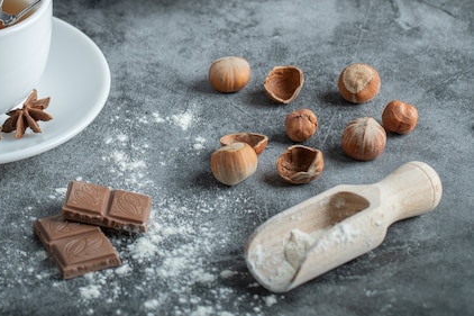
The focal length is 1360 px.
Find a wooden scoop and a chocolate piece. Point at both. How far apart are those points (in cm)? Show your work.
Wooden scoop: pixel (337, 226), depth ≈ 57.0 cm
Chocolate piece: pixel (107, 207), depth ≈ 59.5 cm
Offset across the image ≈ 9.7 cm
Depth offset = 59.5 − 57.0 = 2.5 cm
Straight-line distance = √(offset across the image² + depth offset²) = √(9.7² + 2.5²) = 10.0 cm
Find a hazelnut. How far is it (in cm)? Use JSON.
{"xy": [300, 164], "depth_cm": 63.4}
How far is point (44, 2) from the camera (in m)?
0.61
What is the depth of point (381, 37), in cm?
73.4
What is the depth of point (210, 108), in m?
0.67
